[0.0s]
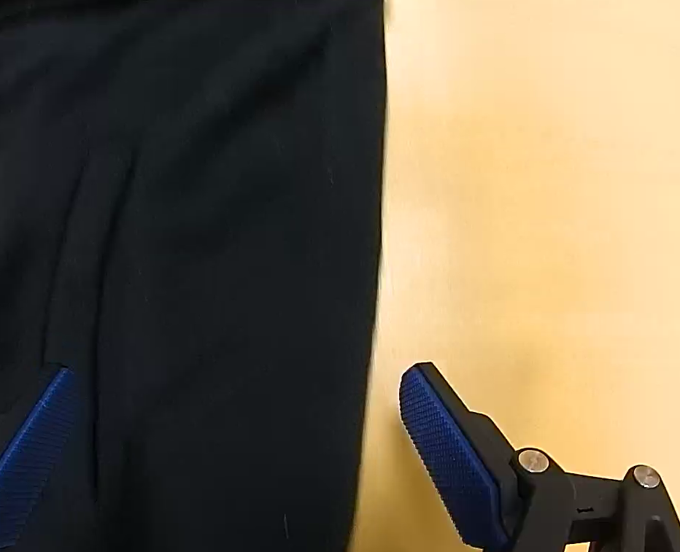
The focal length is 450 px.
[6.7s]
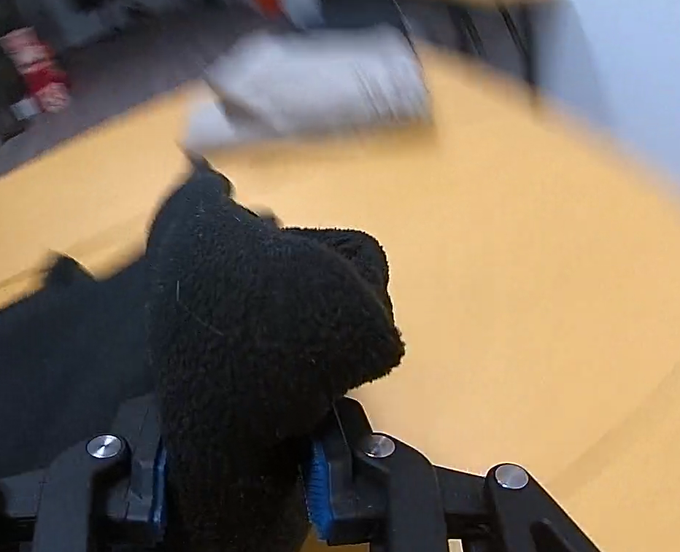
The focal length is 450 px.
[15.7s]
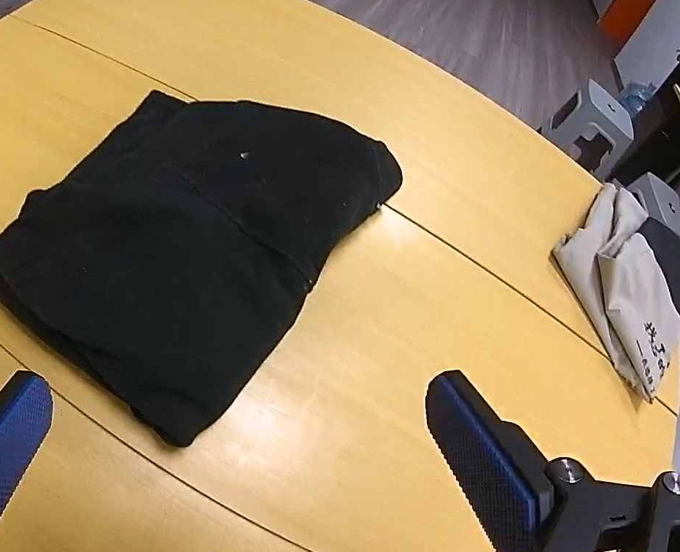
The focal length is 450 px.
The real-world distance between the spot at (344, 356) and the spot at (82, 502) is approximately 30 cm.
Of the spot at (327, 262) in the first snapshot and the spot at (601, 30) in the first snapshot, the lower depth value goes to the spot at (327, 262) in the first snapshot.
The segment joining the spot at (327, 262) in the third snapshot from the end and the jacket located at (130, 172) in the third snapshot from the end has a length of 9 cm.
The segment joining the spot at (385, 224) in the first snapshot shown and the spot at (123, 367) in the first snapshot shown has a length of 12 cm.
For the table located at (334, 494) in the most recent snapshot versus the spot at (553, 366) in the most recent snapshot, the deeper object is the spot at (553, 366) in the most recent snapshot.
